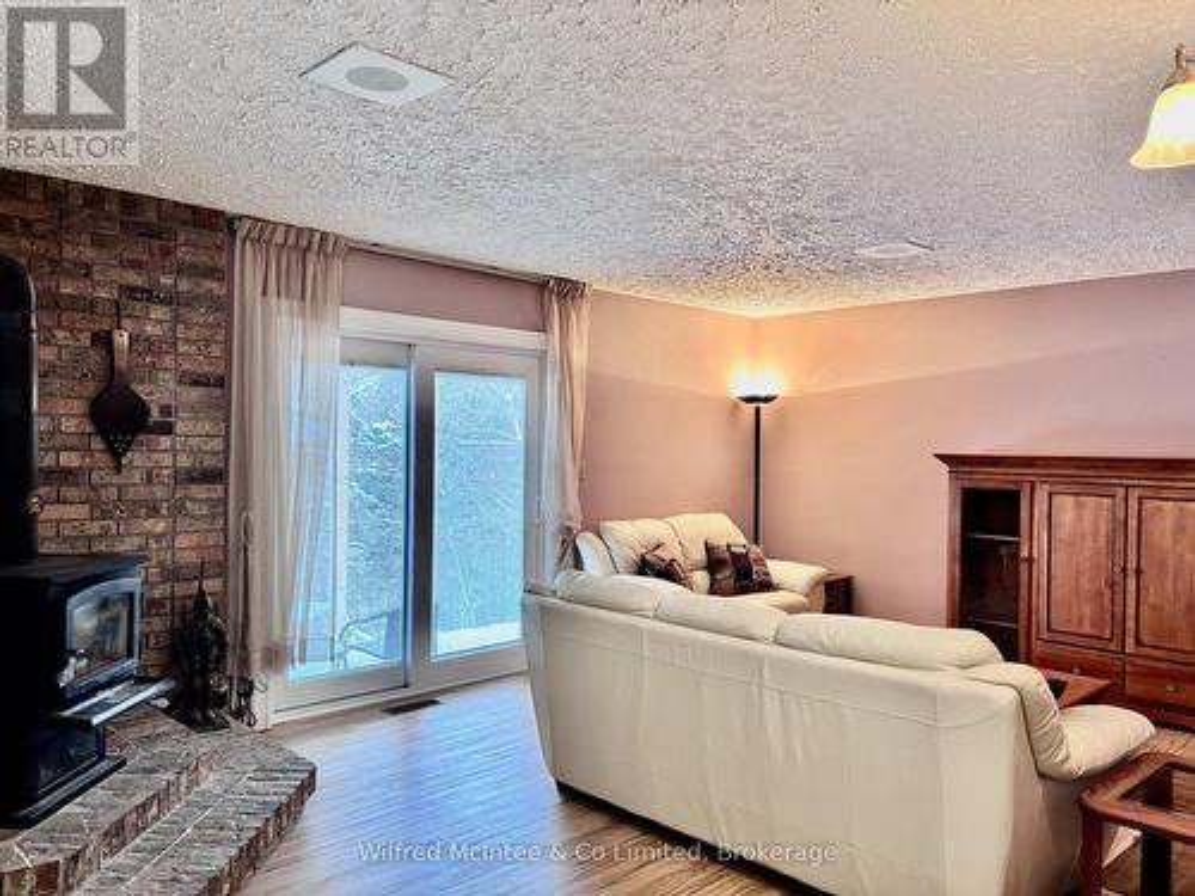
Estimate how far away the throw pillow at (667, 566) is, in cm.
533.6
